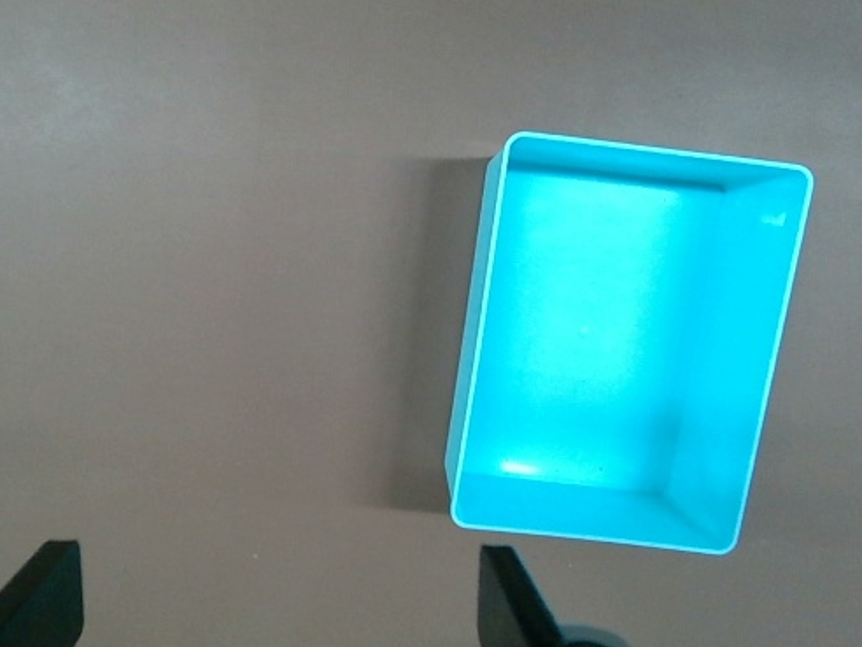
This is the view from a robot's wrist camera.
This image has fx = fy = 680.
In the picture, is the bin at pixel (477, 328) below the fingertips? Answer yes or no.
No
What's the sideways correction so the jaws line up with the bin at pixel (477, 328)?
13.3 cm to the right
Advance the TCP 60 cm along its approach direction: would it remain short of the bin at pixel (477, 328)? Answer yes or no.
No
